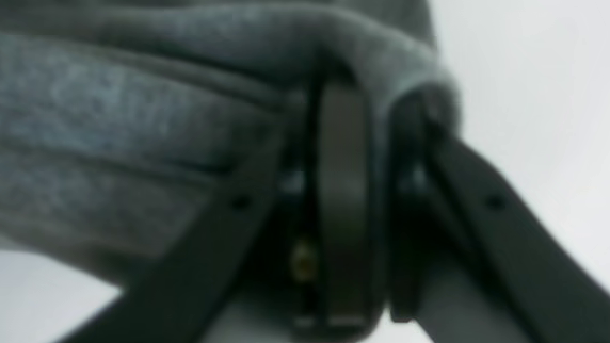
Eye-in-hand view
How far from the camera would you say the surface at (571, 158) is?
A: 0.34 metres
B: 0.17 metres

A

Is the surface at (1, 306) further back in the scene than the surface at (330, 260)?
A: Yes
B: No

A

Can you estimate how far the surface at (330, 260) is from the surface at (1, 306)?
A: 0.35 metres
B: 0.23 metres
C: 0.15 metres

B

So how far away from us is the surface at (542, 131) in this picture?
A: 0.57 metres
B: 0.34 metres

B

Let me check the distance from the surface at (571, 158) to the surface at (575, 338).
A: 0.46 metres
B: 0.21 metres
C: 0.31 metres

C

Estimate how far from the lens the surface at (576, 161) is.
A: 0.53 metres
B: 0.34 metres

B

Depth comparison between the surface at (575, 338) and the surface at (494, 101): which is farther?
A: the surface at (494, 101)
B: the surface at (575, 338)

A

